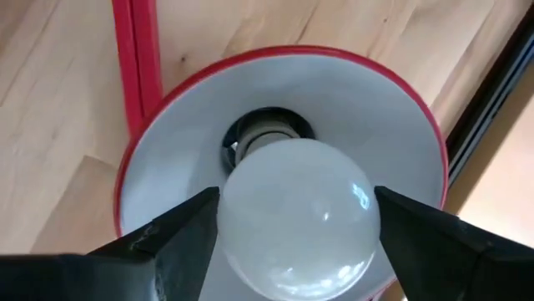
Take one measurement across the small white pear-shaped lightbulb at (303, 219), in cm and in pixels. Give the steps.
Physical size ≈ 5.6 cm
Opposite edges: (217, 219), (380, 219)
Size in pixels = 380 - 217 = 163 px
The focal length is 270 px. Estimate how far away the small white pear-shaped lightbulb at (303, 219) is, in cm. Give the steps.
Depth = focal length · physical size / size in pixels = 270 · 5.6 / 163 = 9.3 cm
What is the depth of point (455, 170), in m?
0.324
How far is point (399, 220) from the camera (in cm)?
8.5
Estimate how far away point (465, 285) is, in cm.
6.1
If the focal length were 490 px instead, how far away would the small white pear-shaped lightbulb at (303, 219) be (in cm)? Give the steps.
Depth = focal length · physical size / size in pixels = 490 · 5.6 / 163 = 16.8 cm
